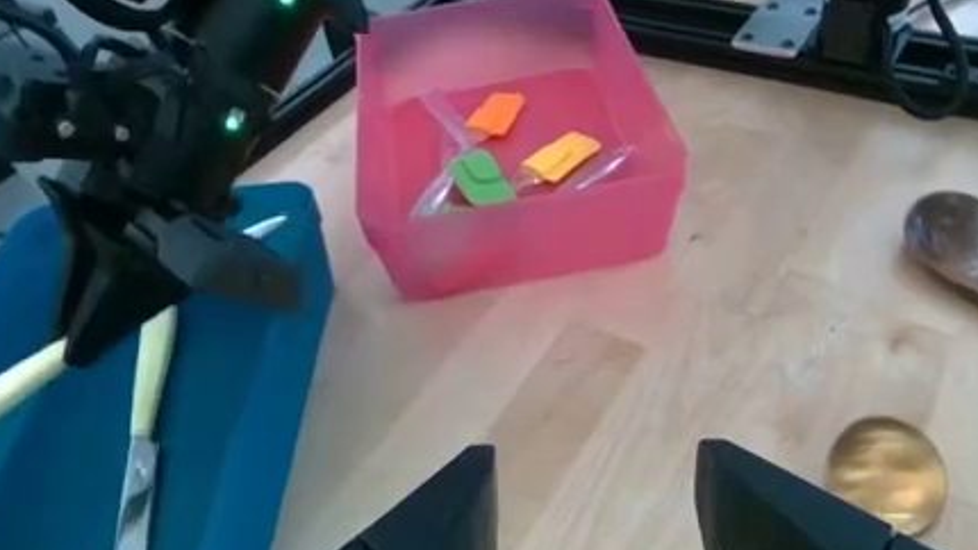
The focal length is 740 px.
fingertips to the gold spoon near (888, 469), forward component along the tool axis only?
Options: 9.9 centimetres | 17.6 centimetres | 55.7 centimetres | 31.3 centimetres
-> 17.6 centimetres
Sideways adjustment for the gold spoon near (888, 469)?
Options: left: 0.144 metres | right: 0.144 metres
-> right: 0.144 metres
